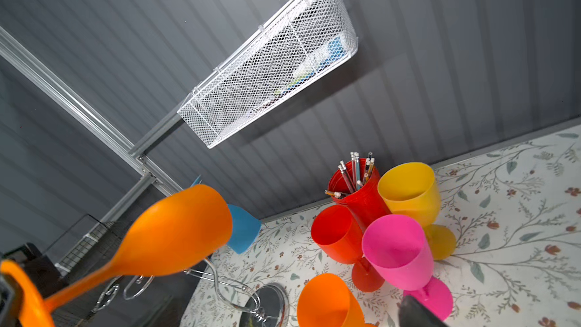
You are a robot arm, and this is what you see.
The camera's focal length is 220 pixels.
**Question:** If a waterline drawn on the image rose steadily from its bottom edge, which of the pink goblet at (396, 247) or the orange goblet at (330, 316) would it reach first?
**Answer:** The orange goblet.

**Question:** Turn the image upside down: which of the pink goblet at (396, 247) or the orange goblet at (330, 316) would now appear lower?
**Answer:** The pink goblet.

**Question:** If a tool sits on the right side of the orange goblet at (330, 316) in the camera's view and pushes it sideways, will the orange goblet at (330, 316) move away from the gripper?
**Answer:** No.

